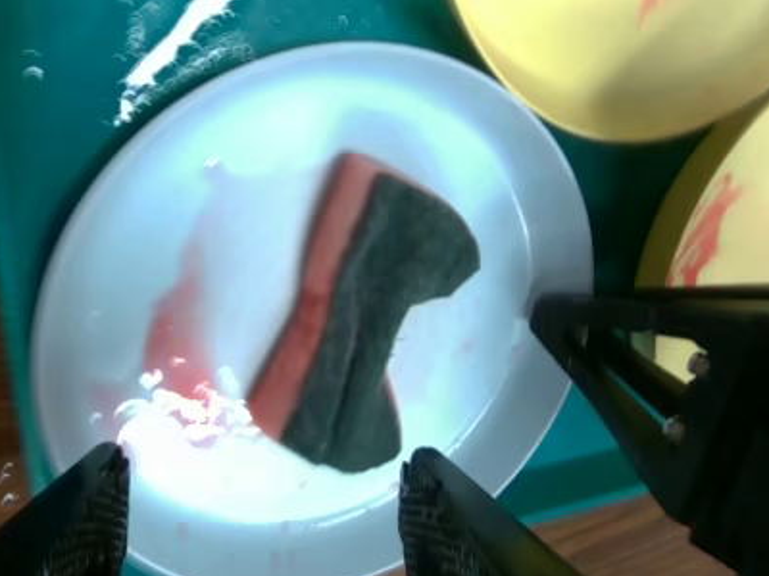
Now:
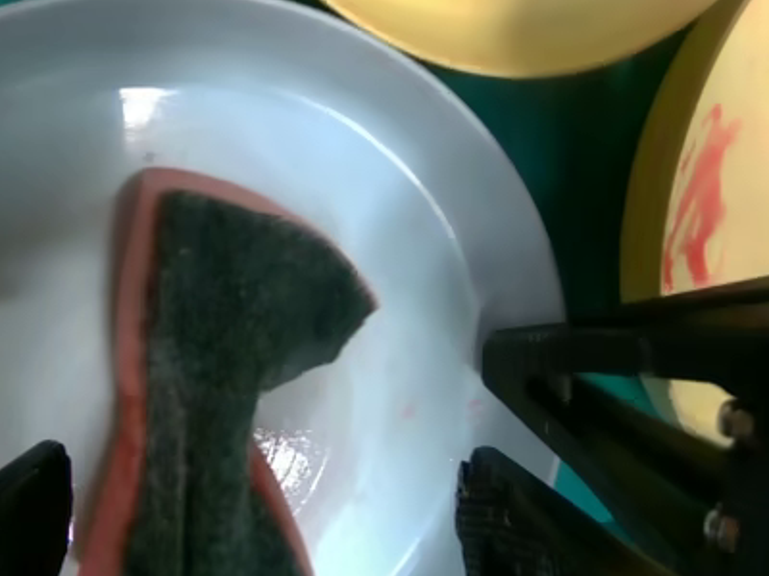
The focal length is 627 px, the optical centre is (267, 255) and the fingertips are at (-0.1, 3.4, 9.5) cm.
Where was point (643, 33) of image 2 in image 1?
[687, 121]
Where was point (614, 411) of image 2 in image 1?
[623, 352]
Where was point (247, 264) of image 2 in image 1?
[418, 226]
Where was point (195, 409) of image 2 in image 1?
[367, 309]
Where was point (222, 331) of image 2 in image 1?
[396, 264]
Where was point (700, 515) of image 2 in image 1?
[661, 422]
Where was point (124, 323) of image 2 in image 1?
[321, 249]
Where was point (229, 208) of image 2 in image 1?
[414, 190]
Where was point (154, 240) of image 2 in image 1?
[367, 202]
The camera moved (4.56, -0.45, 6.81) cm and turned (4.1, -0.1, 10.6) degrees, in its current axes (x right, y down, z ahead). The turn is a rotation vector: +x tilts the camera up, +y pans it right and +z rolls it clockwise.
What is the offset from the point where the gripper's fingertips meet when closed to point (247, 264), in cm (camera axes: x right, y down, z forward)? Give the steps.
Match in image 1: (418, 226)
Lens distortion: small
With the camera's turn undone = (418, 226) rotated by (-4.1, 0.1, -10.6) degrees = (415, 243)
Disparity in x = 415 - 247 = 168 px
Pixels from centre = 415 - 267 = 148 px
Depth = (focal length * move right - pixels from centre * move ahead) / disparity = (627 * 4.56 - 148 * 6.81) / 168 = (2859.12 - 1007.88) / 168 = 1851.24 / 168 = 11.0 cm
Right of the camera = (x - centre x) * depth / focal length = (247 - 267) * 11.0 / 627 = -0.4 cm
Down from the camera = (y - centre y) * depth / focal length = (264 - 255) * 11.0 / 627 = 0.2 cm
Offset = (right, down, depth) - fingertips = (-0.4, 0.2, 11.0) - (-0.1, 3.4, 9.5) = (-0.3, -3.2, 1.5) cm
Between the fingers? no
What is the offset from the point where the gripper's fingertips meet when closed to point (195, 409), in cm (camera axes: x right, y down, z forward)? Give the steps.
Match in image 1: (367, 309)
Lens distortion: small
With the camera's turn undone = (367, 309) rotated by (-4.1, 0.1, -10.6) degrees = (381, 335)
Disparity in x = 381 - 195 = 186 px
Pixels from centre = 381 - 267 = 114 px
Depth = (focal length * move right - pixels from centre * move ahead) / disparity = (627 * 4.56 - 114 * 6.81) / 186 = (2859.12 - 776.34) / 186 = 2082.78 / 186 = 11.2 cm
Right of the camera = (x - centre x) * depth / focal length = (195 - 267) * 11.2 / 627 = -1.3 cm
Down from the camera = (y - centre y) * depth / focal length = (409 - 255) * 11.2 / 627 = 2.8 cm
Offset = (right, down, depth) - fingertips = (-1.3, 2.8, 11.2) - (-0.1, 3.4, 9.5) = (-1.2, -0.6, 1.7) cm
Between the fingers? no
